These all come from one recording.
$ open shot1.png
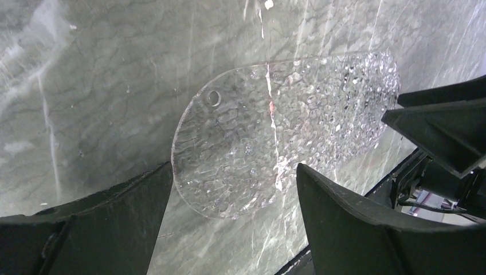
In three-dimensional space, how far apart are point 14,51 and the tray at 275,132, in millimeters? Best guess: 159 mm.
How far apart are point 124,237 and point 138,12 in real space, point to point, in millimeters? Straight line: 102 mm.
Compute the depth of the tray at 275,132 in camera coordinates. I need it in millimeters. Depth: 201 mm.
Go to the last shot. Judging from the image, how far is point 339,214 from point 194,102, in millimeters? About 103 mm, straight-line.
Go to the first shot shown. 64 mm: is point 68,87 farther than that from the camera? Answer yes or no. yes
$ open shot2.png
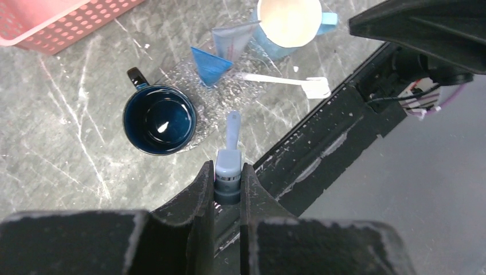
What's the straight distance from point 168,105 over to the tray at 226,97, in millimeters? About 93 mm.
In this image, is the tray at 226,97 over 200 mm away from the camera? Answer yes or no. yes
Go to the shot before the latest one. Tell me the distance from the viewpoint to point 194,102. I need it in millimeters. Somewhere near 151 mm.
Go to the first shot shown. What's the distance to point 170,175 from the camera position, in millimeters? I'd say 149 mm.
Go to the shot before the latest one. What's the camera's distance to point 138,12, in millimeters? The depth is 119 mm.
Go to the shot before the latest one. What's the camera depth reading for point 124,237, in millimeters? Close to 93 mm.
